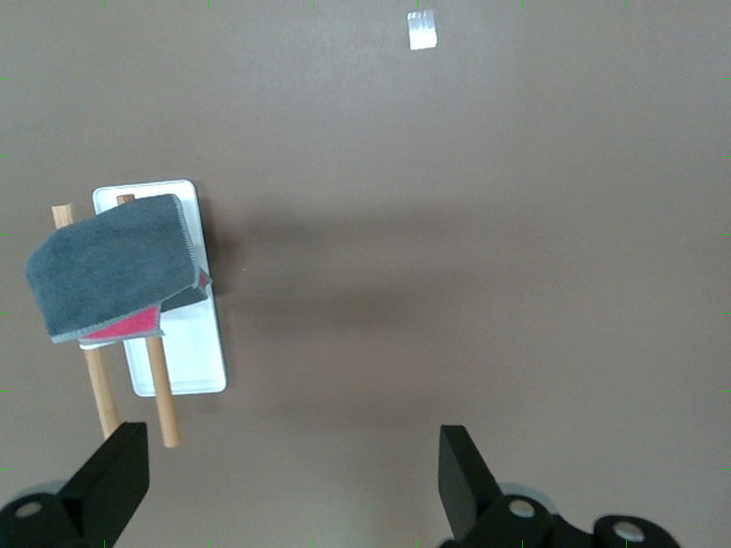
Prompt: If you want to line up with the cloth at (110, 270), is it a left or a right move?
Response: Left.

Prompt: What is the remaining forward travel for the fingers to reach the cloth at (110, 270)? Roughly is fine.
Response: 23 centimeters.

